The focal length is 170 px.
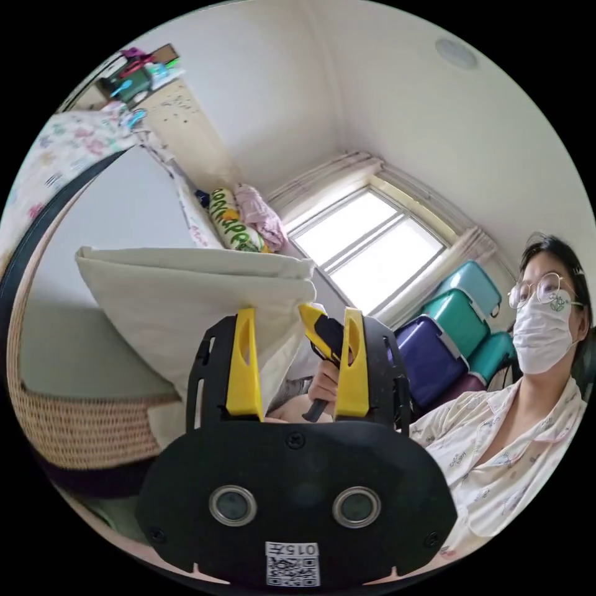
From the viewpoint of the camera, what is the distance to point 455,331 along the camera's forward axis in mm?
1162

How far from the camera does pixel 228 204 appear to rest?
240.1 cm

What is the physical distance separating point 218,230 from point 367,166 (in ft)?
11.25

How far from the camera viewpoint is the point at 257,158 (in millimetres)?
2795

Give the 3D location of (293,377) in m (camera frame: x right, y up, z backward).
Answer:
(-0.037, -0.463, -1.055)

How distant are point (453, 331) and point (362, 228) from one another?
272.9 cm

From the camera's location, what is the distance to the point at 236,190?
259.1 centimetres

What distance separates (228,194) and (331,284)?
7.779ft

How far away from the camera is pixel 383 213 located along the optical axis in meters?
3.23

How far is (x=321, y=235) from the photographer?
3.47 m

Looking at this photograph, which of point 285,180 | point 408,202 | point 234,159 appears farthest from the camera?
point 285,180

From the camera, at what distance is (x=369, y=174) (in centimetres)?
314.2

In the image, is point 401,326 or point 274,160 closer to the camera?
point 401,326

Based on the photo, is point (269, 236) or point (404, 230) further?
point (404, 230)

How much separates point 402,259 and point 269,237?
2.38 meters

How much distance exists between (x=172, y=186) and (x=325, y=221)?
3.04 meters

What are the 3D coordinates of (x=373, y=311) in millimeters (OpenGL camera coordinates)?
(1177, -121, -2619)

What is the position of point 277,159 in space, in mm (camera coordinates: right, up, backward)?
(-471, 3168, -3040)

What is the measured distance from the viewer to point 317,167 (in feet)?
10.86

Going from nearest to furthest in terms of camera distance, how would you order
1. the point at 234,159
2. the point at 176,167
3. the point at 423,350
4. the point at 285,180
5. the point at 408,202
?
1. the point at 423,350
2. the point at 176,167
3. the point at 234,159
4. the point at 408,202
5. the point at 285,180

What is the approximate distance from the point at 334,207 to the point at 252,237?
7.515ft

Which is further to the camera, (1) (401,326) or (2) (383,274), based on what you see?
(2) (383,274)

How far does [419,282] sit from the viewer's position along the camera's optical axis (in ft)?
6.95
